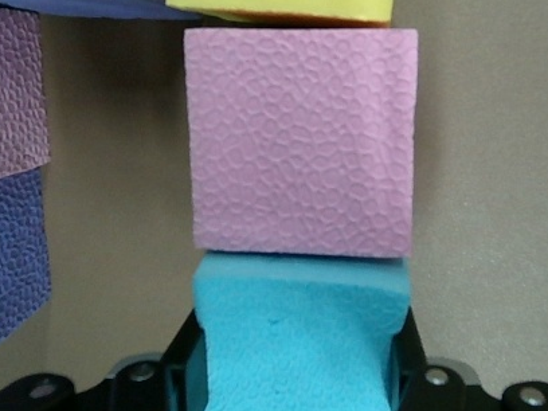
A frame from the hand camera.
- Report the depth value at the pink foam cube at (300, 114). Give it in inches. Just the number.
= 5.2
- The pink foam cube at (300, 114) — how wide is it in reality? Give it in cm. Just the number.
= 5.7
